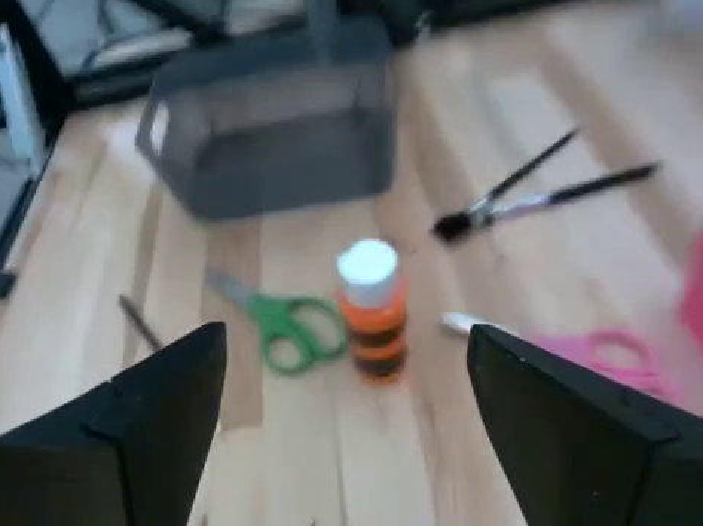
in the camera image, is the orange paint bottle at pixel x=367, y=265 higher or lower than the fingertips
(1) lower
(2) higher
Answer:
(2) higher
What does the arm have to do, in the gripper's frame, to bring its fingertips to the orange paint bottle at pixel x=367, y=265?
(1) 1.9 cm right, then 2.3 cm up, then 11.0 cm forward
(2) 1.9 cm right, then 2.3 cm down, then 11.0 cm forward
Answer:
(2) 1.9 cm right, then 2.3 cm down, then 11.0 cm forward
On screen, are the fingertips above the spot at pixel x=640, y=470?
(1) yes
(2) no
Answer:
(1) yes
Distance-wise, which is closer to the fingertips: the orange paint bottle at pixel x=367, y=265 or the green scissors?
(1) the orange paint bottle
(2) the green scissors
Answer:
(1) the orange paint bottle
